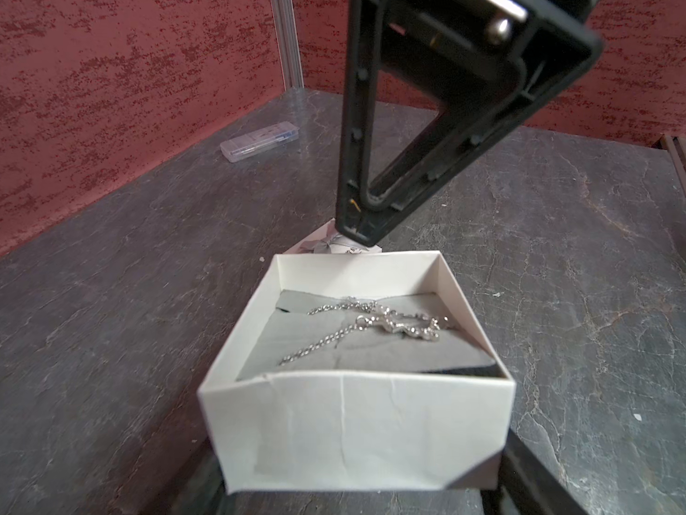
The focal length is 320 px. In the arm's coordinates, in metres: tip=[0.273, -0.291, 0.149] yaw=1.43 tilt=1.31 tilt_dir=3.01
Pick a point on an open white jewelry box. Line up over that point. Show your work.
Open white jewelry box: at (350, 431)
Going straight down, the gripper lands at: (358, 426)
Error right in the picture ~ -0.001 m
Error up in the picture ~ -0.010 m
Picture right, in the arm's axes = (cos(yaw), sin(yaw)) = (cos(1.43), sin(1.43)) = (0.140, 0.990)
Picture up, in the arm's axes = (-sin(yaw), cos(yaw)) = (-0.990, 0.140)
Move = error right * picture right + error up * picture up = -0.001 * (0.140, 0.990) + (-0.010) * (-0.990, 0.140) = (0.010, -0.002) m
Goal = tip + move = (0.273, -0.291) + (0.010, -0.002) = (0.283, -0.293) m
Length of the move = sqrt(0.010**2 + (-0.002)**2) = 0.010 m
Lined up before the move (within 0.02 m)? 0.010 < 0.02, so yes
